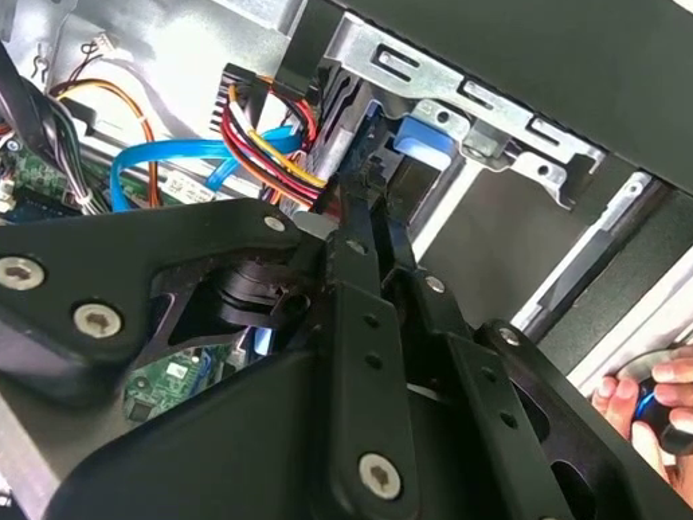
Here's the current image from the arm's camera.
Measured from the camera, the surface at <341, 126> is 6.6 inches away.
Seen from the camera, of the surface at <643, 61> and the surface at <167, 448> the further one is the surface at <643, 61>.
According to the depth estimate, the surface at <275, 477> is 2.6 inches from the camera.
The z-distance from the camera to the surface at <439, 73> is 5.3 inches.
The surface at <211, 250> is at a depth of 3.7 inches.
